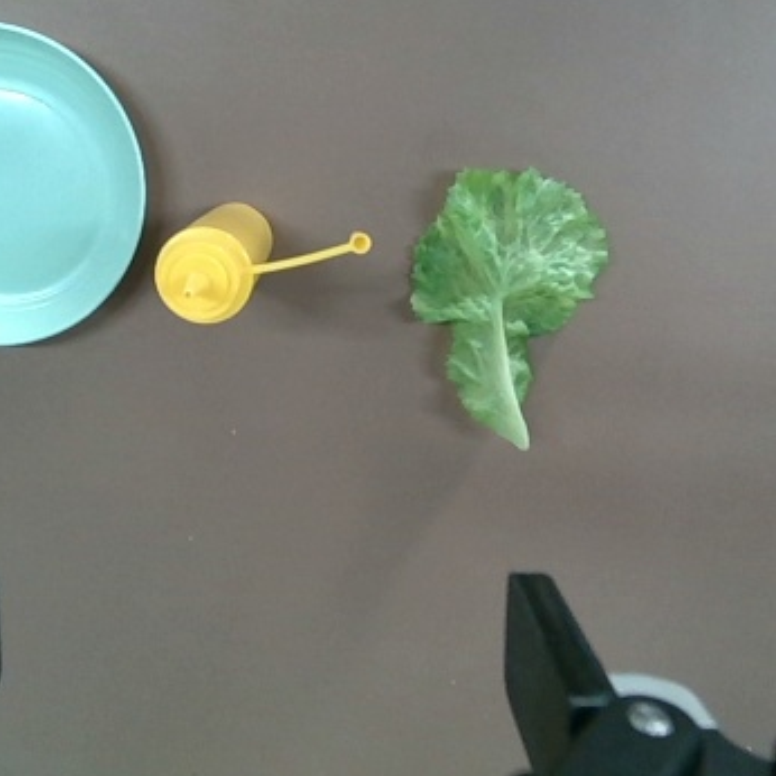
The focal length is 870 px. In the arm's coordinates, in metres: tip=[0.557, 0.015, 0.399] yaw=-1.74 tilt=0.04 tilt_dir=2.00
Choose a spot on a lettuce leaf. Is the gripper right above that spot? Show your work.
Lettuce leaf: pixel (507, 261)
Where the gripper would land: (317, 282)
Gap right in the image ~ 0.119 m
Gap up in the image ~ 0.014 m
Image right, in the arm's axes = (cos(yaw), sin(yaw)) = (cos(-1.74), sin(-1.74)) = (-0.168, -0.986)
Image up, in the arm's axes = (-sin(yaw), cos(yaw)) = (0.986, -0.168)
Move = gap right * image right + gap up * image up = 0.119 * (-0.168, -0.986) + 0.014 * (0.986, -0.168) = (-0.006, -0.120) m
Goal = tip + move = (0.557, 0.015) + (-0.006, -0.120) = (0.551, -0.105) m
Distance to move = sqrt((-0.006)**2 + (-0.120)**2) = 0.120 m
Lined up (within 0.02 m)? 0.120 >= 0.02, so no
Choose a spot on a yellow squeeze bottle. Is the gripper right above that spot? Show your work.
Yellow squeeze bottle: pixel (214, 261)
Where the gripper would land: (317, 282)
Gap right in the image ~ -0.044 m
Gap up in the image ~ 0.032 m
Image right, in the arm's axes = (cos(yaw), sin(yaw)) = (cos(-1.74), sin(-1.74)) = (-0.168, -0.986)
Image up, in the arm's axes = (-sin(yaw), cos(yaw)) = (0.986, -0.168)
Move = gap right * image right + gap up * image up = -0.044 * (-0.168, -0.986) + 0.032 * (0.986, -0.168) = (0.039, 0.038) m
Goal = tip + move = (0.557, 0.015) + (0.039, 0.038) = (0.596, 0.053) m
Distance to move = sqrt(0.039**2 + 0.038**2) = 0.054 m
Lined up (within 0.02 m)? 0.054 >= 0.02, so no
